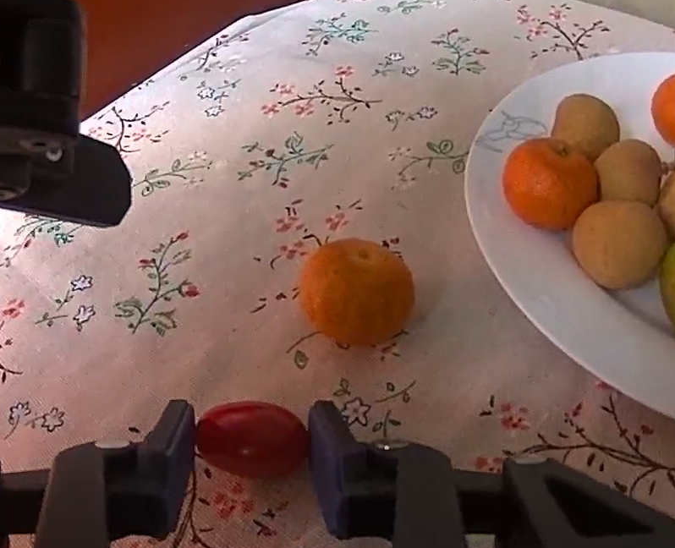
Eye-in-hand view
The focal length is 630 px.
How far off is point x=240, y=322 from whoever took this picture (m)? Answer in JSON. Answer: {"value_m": 0.208}
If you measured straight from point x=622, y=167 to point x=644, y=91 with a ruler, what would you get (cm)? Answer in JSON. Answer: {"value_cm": 8.7}
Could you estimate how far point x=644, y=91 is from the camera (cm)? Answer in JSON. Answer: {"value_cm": 25.2}
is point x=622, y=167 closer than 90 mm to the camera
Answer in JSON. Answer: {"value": false}
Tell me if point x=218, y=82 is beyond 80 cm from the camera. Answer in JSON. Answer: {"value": false}
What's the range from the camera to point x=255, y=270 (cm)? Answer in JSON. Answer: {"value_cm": 22.5}
